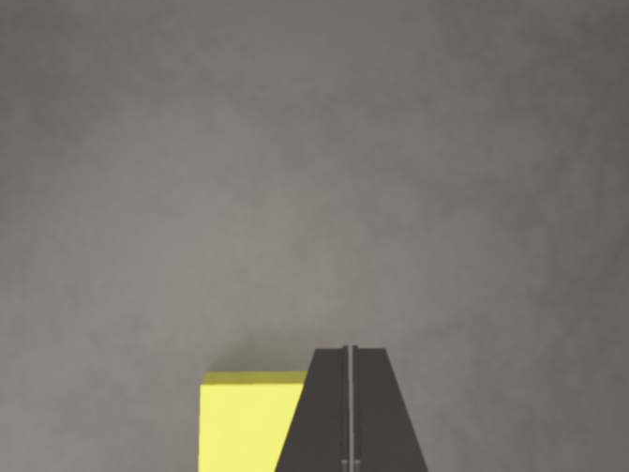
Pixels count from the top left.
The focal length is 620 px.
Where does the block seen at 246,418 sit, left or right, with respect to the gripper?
Easy: left.
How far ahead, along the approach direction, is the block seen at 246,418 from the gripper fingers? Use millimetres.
85 mm along the approach axis.
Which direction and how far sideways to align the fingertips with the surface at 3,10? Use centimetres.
14.1 cm to the left or so.
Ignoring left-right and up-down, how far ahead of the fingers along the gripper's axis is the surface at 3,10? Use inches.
The surface at 3,10 is 6.0 in ahead.
